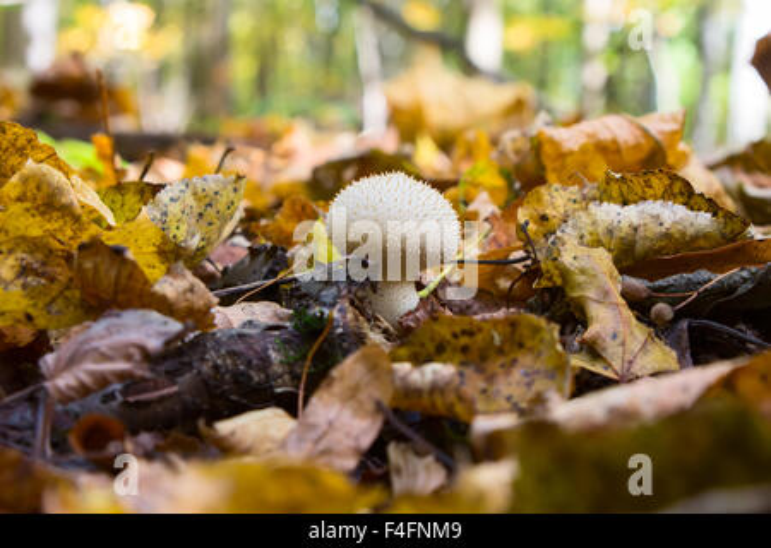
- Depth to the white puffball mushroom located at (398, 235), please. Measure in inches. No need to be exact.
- around 11 inches
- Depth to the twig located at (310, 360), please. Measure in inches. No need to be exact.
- around 10 inches
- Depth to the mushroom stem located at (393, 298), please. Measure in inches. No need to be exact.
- around 11 inches
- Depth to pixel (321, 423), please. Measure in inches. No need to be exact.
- around 9 inches
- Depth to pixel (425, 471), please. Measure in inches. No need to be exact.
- around 8 inches
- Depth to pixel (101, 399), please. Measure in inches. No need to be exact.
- around 9 inches
